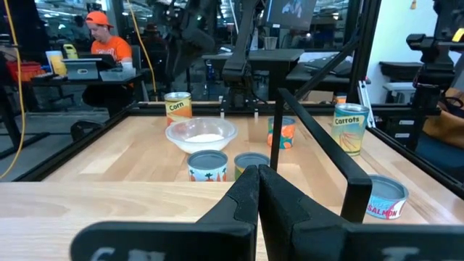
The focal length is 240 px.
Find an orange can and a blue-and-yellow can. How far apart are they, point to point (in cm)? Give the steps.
Orange can: at (177, 100), depth ≈ 58.4 cm
Blue-and-yellow can: at (351, 113), depth ≈ 46.4 cm
Difference in the image plane ≈ 37.6 cm
Depth difference = 58.4 − 46.4 = 12.0 cm
Total distance = √(difference in the image plane² + depth difference²) = √(37.6² + 12.0²) = 39.5 cm
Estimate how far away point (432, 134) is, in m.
1.17
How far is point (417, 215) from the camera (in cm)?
33.1
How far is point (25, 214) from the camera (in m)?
0.28
